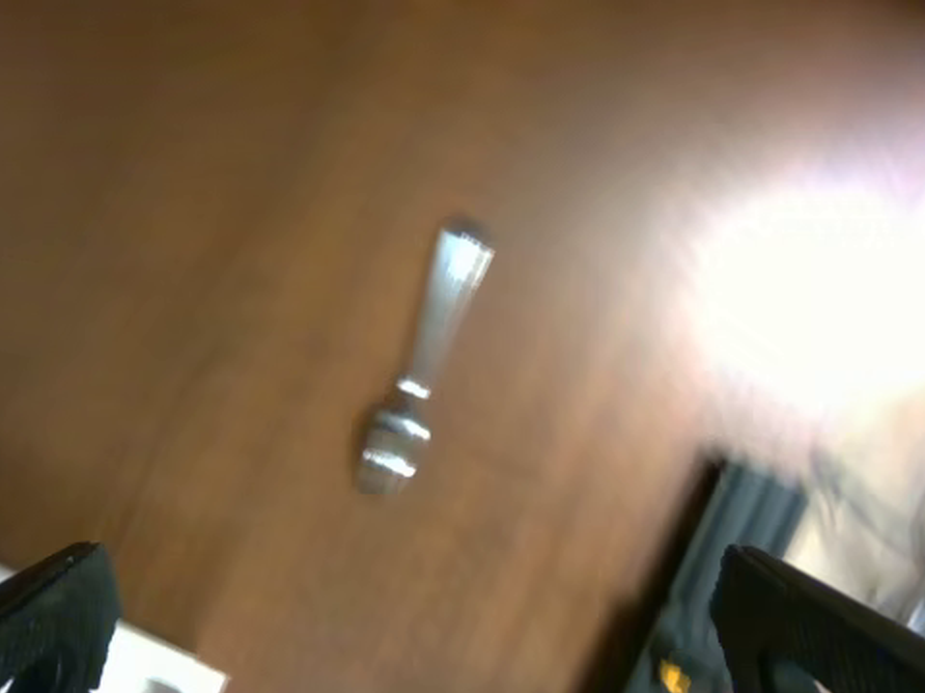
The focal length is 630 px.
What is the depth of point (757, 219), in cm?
40.0
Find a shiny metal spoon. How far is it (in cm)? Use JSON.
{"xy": [398, 437], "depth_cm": 40.2}
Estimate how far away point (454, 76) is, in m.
0.393
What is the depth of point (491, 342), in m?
0.400
